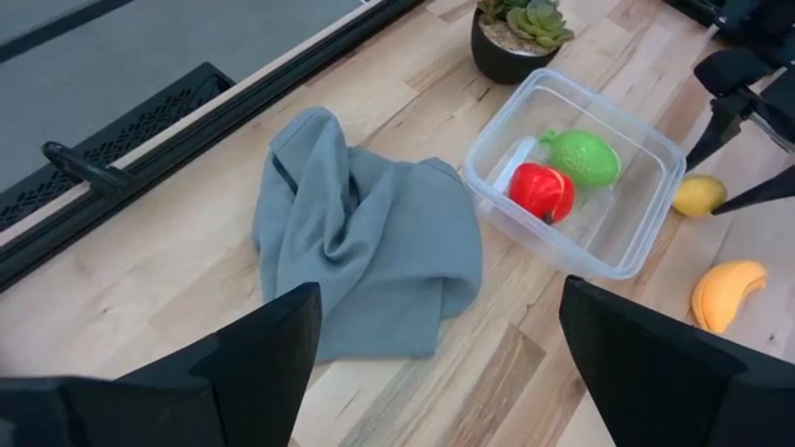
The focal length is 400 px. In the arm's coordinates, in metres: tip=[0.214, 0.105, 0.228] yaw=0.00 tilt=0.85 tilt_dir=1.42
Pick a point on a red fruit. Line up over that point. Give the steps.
Red fruit: pixel (542, 191)
Where the gripper would land: (364, 392)
Gap right in the image ≈ 0.144 m
Gap up in the image ≈ 0.161 m
Image right, in the arm's axes = (cos(yaw), sin(yaw)) = (cos(0.00), sin(0.00)) = (1.000, 0.000)
Image up, in the arm's axes = (-sin(yaw), cos(yaw)) = (0.000, 1.000)
Move = gap right · image right + gap up · image up = 0.144 · (1.000, 0.000) + 0.161 · (0.000, 1.000) = (0.144, 0.161) m
Goal = tip + move = (0.214, 0.105) + (0.144, 0.161) = (0.358, 0.266) m
Length of the move = √(0.144² + 0.161²) = 0.216 m
Already lined up (within 0.02 m)? 0.216 ≥ 0.02, so no
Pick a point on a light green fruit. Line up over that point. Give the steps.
Light green fruit: pixel (584, 155)
Where the gripper would land: (364, 392)
Gap right in the image ≈ 0.201 m
Gap up in the image ≈ 0.213 m
Image right, in the arm's axes = (cos(yaw), sin(yaw)) = (cos(0.00), sin(0.00)) = (1.000, 0.000)
Image up, in the arm's axes = (-sin(yaw), cos(yaw)) = (0.000, 1.000)
Move = gap right · image right + gap up · image up = 0.201 · (1.000, 0.000) + 0.213 · (0.000, 1.000) = (0.201, 0.213) m
Goal = tip + move = (0.214, 0.105) + (0.201, 0.213) = (0.415, 0.318) m
Length of the move = √(0.201² + 0.213²) = 0.293 m
Already lined up (within 0.02 m)? 0.293 ≥ 0.02, so no
